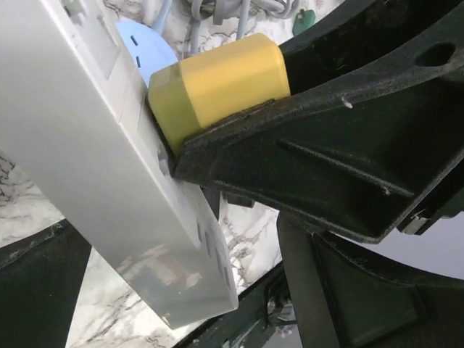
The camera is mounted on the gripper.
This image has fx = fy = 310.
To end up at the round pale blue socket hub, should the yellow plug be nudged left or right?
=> left
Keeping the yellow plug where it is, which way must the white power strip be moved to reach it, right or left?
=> right
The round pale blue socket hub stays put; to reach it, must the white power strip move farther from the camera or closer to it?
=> farther
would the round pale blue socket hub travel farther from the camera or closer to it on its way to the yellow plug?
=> closer
